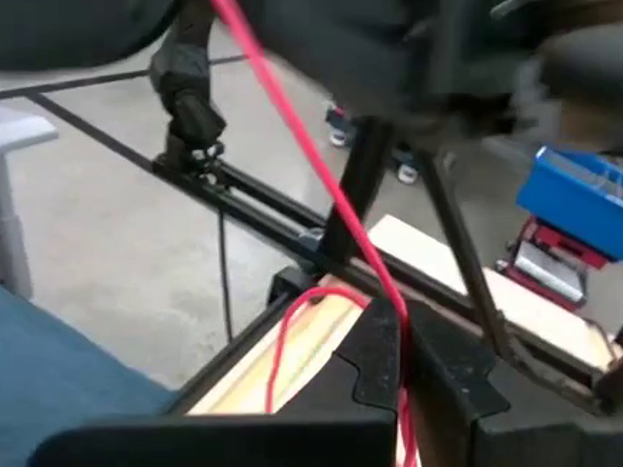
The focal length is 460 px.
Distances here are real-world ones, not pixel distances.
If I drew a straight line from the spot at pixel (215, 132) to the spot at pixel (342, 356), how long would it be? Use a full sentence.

Measured in 3D, the distance from the spot at pixel (215, 132) to the spot at pixel (342, 356) is 55.8 centimetres.

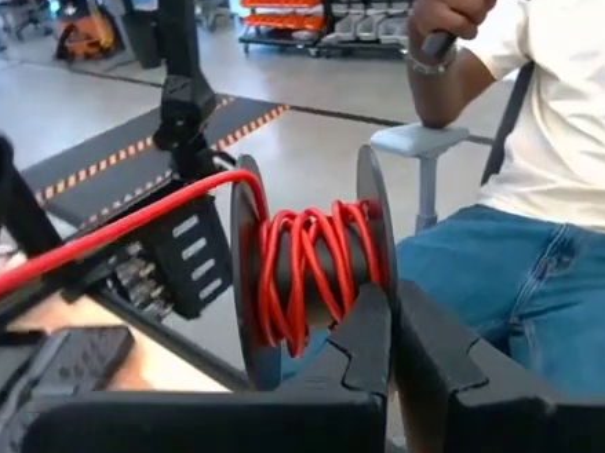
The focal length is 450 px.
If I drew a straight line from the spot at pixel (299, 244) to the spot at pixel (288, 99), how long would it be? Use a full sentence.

Measured in 3D, the distance from the spot at pixel (299, 244) to the spot at pixel (288, 99) is 310.3 centimetres.

